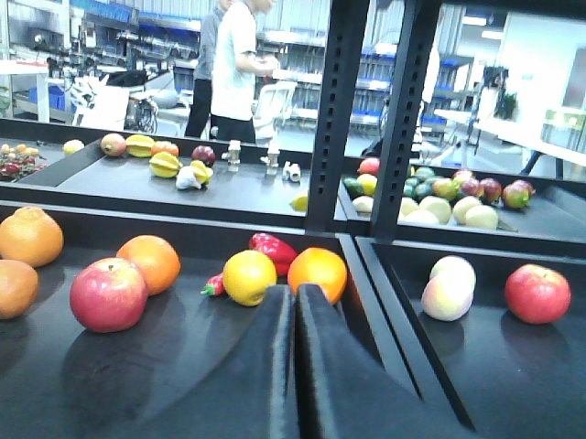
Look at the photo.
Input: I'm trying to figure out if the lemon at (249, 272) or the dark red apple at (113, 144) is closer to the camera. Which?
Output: the lemon
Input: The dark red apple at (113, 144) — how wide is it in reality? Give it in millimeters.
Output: 76 mm
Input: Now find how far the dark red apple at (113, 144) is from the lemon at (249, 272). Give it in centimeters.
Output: 97.7 cm
